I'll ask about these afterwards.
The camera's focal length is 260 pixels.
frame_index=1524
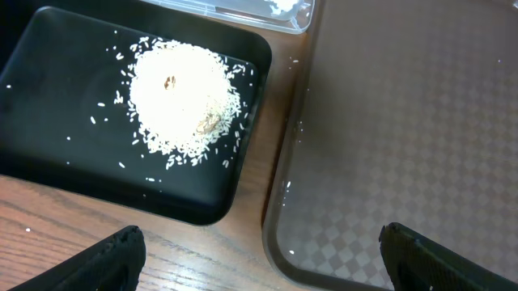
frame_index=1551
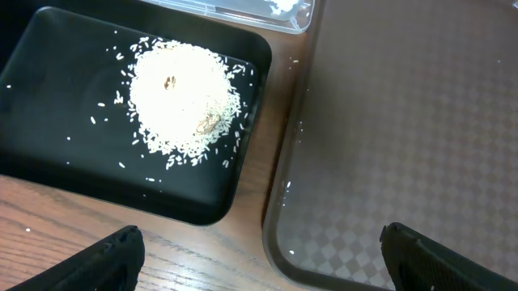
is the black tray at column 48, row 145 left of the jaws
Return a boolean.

True

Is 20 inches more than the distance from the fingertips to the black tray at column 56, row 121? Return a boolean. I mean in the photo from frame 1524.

True

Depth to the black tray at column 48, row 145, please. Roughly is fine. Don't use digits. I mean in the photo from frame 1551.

Ten inches.

